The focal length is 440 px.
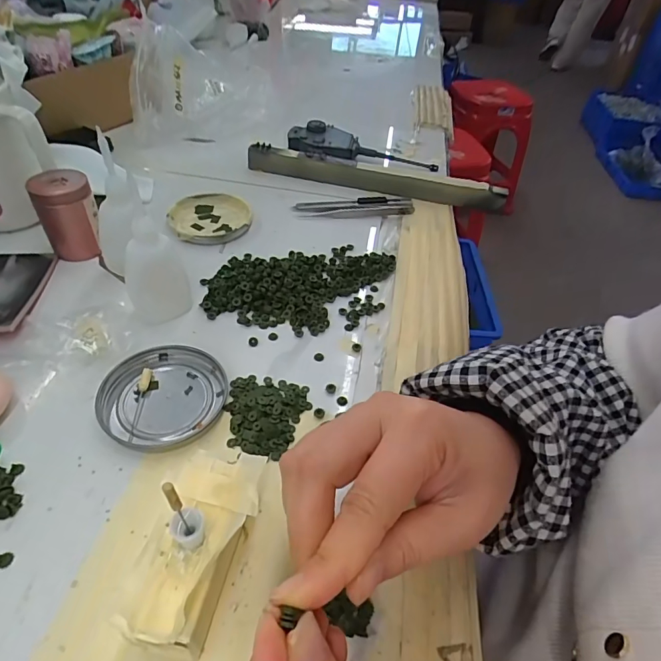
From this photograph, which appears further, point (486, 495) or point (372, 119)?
point (372, 119)

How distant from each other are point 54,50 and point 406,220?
42.9 centimetres

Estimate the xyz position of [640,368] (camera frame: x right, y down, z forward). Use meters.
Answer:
(0.207, 0.025, 0.297)

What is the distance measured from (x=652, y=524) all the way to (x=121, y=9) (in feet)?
2.49

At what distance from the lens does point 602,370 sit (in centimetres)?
30.0

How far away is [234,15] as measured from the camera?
0.99 meters

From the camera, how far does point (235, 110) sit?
620mm

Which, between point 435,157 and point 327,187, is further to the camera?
point 435,157

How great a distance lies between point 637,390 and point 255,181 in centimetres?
42.8

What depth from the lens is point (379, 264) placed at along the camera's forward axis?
40.7 centimetres

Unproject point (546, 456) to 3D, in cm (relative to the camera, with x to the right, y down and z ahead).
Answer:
(10.0, 5.8, 20.4)

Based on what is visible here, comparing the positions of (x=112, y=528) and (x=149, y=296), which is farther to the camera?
(x=149, y=296)

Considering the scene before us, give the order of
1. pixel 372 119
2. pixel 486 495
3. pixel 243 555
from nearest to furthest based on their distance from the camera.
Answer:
pixel 486 495
pixel 243 555
pixel 372 119

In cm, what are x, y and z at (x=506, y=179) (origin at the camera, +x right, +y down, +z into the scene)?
(83.1, -71.1, 209.7)

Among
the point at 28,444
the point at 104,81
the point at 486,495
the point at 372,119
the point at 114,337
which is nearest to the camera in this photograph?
the point at 486,495

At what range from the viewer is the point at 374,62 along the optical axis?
0.86 metres

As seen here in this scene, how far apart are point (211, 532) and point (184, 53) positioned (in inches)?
22.94

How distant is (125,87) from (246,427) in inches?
19.08

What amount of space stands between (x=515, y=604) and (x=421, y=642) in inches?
4.03

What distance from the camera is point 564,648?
0.813 ft

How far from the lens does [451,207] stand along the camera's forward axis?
49.8 cm

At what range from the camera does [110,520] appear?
23.9cm

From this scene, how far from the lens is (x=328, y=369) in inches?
12.77
